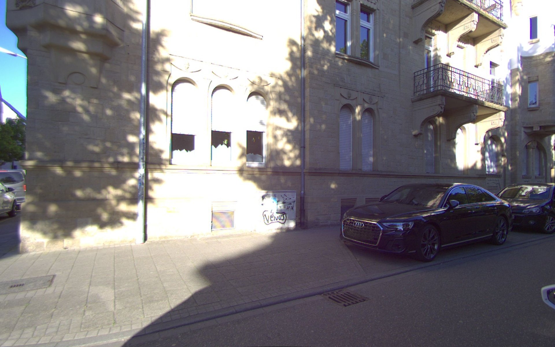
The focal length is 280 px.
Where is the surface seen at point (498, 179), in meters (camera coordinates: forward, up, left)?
(15.43, -0.20, -11.85)

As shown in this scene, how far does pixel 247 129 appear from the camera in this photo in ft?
26.6

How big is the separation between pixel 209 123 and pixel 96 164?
2724 mm

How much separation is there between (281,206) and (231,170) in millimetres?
1684

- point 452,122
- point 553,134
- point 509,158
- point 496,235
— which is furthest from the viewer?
point 553,134

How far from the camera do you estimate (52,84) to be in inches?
225

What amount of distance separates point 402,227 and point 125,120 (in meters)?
6.27

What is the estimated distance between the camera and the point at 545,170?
1776 centimetres

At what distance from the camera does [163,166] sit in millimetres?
6642

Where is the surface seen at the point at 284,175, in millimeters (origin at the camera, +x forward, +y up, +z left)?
(8428, -8, -128)

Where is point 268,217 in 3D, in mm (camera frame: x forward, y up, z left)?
(7771, -1108, 302)

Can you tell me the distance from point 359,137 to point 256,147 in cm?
453

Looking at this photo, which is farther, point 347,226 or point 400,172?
point 400,172

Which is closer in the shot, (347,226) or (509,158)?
(347,226)

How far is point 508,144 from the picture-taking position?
15.8 metres

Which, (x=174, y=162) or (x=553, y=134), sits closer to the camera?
(x=174, y=162)

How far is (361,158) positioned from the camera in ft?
32.9

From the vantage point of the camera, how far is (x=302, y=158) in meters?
8.61

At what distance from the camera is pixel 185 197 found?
6.96 metres

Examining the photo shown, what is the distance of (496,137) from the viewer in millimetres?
15160

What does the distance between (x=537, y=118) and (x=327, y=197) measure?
14662 millimetres

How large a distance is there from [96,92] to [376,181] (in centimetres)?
855

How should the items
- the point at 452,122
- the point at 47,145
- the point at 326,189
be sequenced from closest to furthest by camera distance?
the point at 47,145 → the point at 326,189 → the point at 452,122
